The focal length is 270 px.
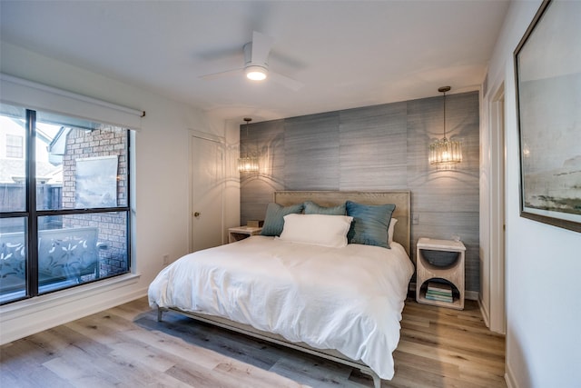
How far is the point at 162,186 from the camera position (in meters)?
3.51

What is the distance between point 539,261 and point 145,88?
3.84 m

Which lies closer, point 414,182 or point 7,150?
point 7,150

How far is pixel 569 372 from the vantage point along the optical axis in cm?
100

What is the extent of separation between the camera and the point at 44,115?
2541 mm

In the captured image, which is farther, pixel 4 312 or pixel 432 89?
pixel 432 89

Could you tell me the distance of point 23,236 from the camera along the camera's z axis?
242 cm

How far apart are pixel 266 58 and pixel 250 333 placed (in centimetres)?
217

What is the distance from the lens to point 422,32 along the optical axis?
2.07 metres

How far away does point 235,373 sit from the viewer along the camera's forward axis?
1.89 m

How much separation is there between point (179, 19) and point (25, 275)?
8.46 ft

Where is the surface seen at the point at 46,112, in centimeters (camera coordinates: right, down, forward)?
(-223, -75, 249)

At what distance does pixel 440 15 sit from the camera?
1.89m

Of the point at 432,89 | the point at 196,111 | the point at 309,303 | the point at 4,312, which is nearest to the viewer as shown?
the point at 309,303

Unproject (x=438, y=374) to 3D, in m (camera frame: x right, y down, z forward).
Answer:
(1.00, 1.23, 1.85)

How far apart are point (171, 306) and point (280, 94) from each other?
2620mm

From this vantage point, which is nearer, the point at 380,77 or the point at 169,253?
the point at 380,77

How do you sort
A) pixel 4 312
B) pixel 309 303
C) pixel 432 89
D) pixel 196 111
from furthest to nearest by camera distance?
pixel 196 111 → pixel 432 89 → pixel 4 312 → pixel 309 303

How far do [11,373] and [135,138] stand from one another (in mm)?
2308

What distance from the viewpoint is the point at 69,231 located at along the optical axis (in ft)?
9.06

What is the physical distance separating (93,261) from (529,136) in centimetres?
387

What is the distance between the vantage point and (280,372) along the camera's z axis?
1897 millimetres

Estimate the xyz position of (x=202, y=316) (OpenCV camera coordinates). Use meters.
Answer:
(-0.77, 1.08, 2.39)
